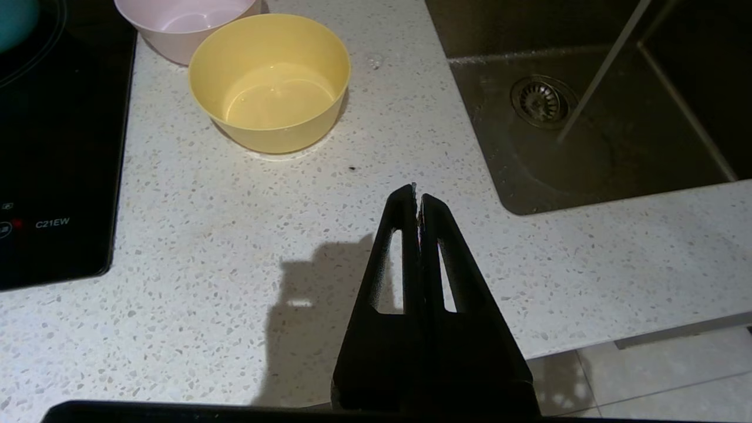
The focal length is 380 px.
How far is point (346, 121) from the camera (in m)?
0.33
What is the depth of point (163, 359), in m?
0.24
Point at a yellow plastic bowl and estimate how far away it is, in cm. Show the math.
Position in the image: (269, 81)
Edges: (223, 27), (328, 131)
Apparent span = √((328 − 223)² + (131 − 27)²) = 148 px
True span ≈ 12.1 cm
Distance from the camera = focal length × true span ÷ apparent span = 380 × 12.1 ÷ 148 = 31.1 cm
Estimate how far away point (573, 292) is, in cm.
27.3
